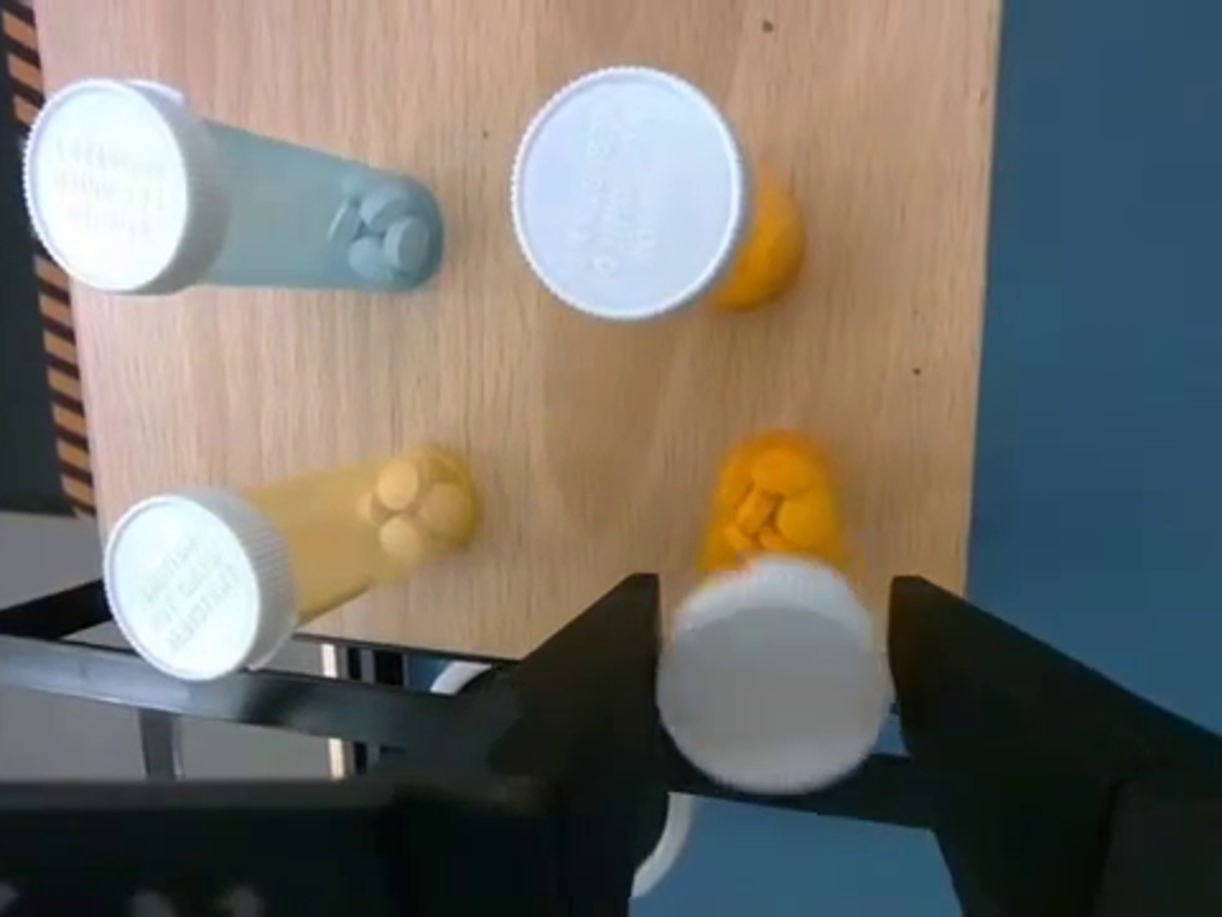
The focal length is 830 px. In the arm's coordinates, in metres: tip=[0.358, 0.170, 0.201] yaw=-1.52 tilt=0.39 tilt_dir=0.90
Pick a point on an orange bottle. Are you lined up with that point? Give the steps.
Orange bottle: pixel (772, 625)
Spot straight below the gripper: (778, 609)
Gap right in the image ≈ 0.003 m
Gap up in the image ≈ 0.003 m
Image right, in the arm's axes = (cos(yaw), sin(yaw)) = (cos(-1.52), sin(-1.52)) = (0.051, -0.999)
Image up, in the arm's axes = (-sin(yaw), cos(yaw)) = (0.999, 0.051)
Move = gap right × image right + gap up × image up = 0.003 × (0.051, -0.999) + 0.003 × (0.999, 0.051) = (0.003, -0.003) m
Target = tip + move = (0.358, 0.170) + (0.003, -0.003) = (0.361, 0.167) m
Length of the move = √(0.003² + (-0.003)²) = 0.004 m
Lined up (within 0.02 m)? 0.004 < 0.02, so yes
